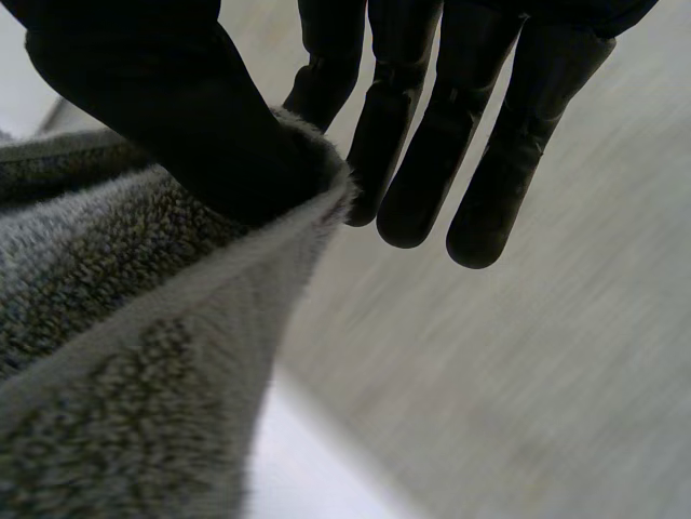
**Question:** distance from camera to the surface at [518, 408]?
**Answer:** 51.0 centimeters.

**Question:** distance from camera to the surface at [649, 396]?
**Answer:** 47.1 centimeters.

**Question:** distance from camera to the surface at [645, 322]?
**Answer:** 48.0 centimeters.

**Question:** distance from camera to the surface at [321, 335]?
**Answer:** 59.6 centimeters.

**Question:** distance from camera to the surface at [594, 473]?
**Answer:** 48.0 centimeters.

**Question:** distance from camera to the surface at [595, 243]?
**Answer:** 50.3 centimeters.

